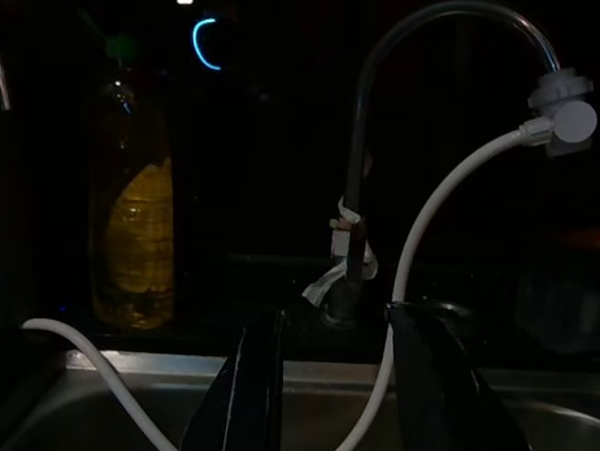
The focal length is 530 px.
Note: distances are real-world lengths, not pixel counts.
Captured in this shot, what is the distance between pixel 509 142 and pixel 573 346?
9.04 inches

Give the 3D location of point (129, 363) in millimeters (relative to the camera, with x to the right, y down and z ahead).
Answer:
(-148, 119, 449)

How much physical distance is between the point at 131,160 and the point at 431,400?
1.361 ft

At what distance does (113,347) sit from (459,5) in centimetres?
39.6

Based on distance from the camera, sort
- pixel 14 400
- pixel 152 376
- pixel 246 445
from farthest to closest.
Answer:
pixel 152 376 > pixel 14 400 > pixel 246 445

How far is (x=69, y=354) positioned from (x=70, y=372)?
0.017 m

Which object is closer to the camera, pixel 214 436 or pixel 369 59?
pixel 214 436

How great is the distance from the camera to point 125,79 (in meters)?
0.434

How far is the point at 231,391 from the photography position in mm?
79

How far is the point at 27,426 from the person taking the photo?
1.251 ft

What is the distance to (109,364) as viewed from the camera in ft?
1.442

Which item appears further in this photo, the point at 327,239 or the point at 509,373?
the point at 327,239

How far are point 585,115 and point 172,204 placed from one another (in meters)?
0.326

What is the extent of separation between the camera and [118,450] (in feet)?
1.379

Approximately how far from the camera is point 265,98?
50.7 cm

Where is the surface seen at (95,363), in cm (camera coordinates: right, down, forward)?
(-17.1, 11.5, 43.3)

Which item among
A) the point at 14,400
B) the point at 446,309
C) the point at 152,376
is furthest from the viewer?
the point at 446,309

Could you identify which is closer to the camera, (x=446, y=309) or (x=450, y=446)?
(x=450, y=446)

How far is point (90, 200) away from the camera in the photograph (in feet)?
1.528

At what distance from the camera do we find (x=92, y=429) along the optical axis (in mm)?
413

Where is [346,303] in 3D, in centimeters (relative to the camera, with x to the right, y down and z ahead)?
(4.0, 6.9, 46.4)

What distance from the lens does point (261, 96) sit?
1.664 ft
